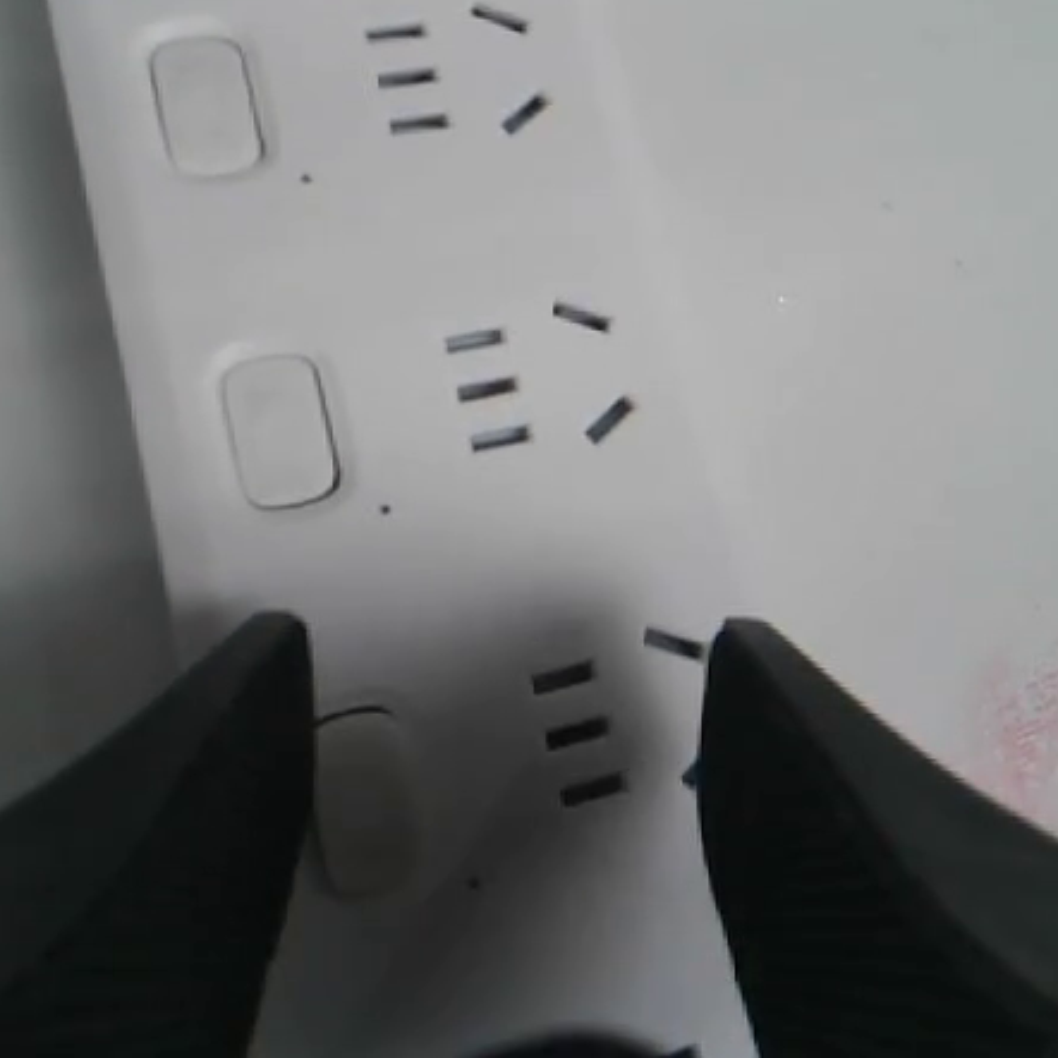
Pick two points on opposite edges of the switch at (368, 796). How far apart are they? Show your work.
Real size ≈ 2.0 cm
Edge pixels: (368, 707), (368, 896)
Size in the image = 896 - 707 = 189 px
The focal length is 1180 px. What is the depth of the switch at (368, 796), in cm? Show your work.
Depth = focal length * real size / size in the image = 1180 * 2.0 / 189 = 12.5 cm
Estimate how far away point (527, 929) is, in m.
0.13
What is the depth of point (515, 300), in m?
0.15
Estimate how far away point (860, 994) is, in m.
0.08
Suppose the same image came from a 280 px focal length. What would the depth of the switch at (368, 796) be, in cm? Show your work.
Depth = focal length * real size / size in the image = 280 * 2.0 / 189 = 3.0 cm
